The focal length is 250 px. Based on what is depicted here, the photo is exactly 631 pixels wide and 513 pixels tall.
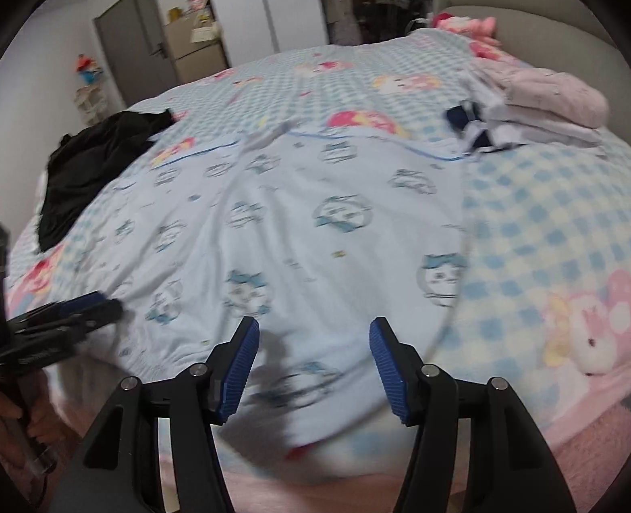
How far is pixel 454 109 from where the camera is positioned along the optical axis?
26.8 cm

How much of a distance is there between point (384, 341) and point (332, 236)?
0.285ft

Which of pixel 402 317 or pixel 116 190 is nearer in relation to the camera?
pixel 402 317

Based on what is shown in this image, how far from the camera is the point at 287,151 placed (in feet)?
0.917

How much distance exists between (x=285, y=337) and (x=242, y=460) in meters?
0.080

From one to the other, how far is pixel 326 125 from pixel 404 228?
0.234m

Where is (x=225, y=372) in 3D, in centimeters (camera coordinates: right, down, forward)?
(-3.1, 4.0, 7.4)

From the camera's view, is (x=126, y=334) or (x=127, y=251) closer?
(x=126, y=334)

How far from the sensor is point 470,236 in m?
0.156

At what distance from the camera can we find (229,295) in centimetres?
15.5

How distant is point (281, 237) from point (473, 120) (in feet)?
0.893

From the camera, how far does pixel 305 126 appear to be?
1.064ft

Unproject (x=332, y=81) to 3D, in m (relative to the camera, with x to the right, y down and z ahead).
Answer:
(0.042, -0.425, 0.492)

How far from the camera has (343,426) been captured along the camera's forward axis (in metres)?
0.102

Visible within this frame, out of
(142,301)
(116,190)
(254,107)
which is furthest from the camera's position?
(254,107)

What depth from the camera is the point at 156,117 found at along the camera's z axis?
1.708 ft

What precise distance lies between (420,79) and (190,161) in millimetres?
486

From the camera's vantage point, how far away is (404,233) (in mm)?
158

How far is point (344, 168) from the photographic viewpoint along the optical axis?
9.03 inches

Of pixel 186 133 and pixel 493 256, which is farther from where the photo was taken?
pixel 186 133

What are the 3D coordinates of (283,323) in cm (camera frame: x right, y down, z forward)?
(-1.8, 3.8, 13.8)

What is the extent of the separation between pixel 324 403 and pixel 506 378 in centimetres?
10.3

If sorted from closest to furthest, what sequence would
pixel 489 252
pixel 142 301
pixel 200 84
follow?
pixel 489 252
pixel 142 301
pixel 200 84
